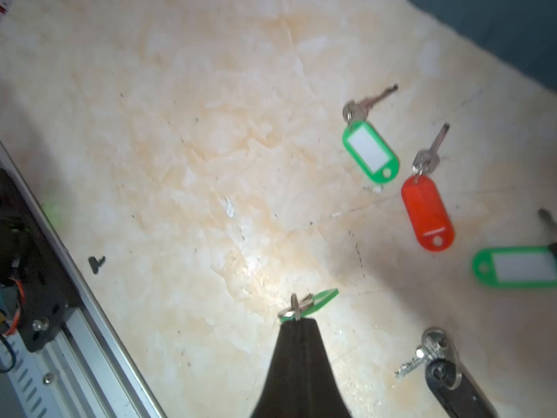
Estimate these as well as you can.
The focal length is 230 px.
### How far off is the point at (x=194, y=338) from whoever took this picture? Reply in plain English.
Somewhere near 7.9in.

### Estimate the distance from the camera to the point at (x=310, y=323). Reply in plain English.
Approximately 3.8in.

### How far does the point at (x=336, y=133) lie from the point of view of this shot? Reply in plain English.
It's 6.9in away.

